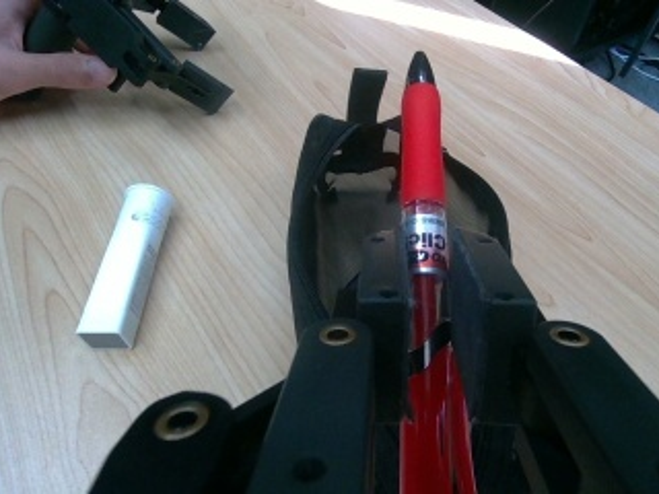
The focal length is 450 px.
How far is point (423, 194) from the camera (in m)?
0.138
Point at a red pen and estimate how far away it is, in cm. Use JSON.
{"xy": [435, 431], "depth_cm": 9.4}
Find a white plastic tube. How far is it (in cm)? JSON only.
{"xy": [120, 287], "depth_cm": 21.3}
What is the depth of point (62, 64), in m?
0.280
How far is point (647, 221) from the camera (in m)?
0.314
